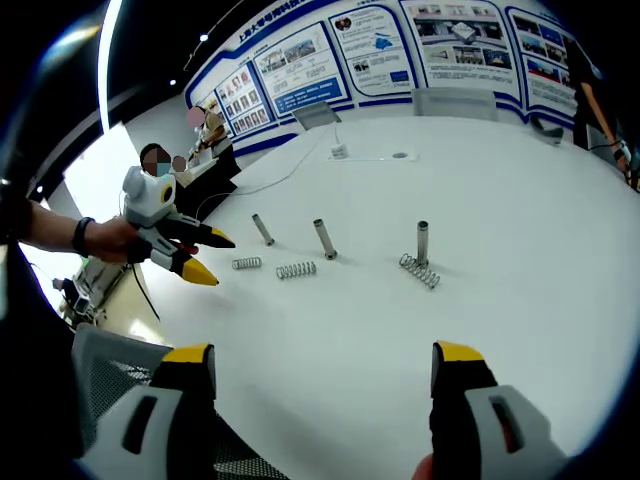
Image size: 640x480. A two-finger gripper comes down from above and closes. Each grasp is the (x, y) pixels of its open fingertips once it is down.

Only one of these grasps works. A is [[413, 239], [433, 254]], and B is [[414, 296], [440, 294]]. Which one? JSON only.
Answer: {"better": "A", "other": "misses"}

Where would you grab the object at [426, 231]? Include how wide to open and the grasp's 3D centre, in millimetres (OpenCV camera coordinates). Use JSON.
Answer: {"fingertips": [[404, 257], [443, 243]], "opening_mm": 48, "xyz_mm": [106, 3, 203]}

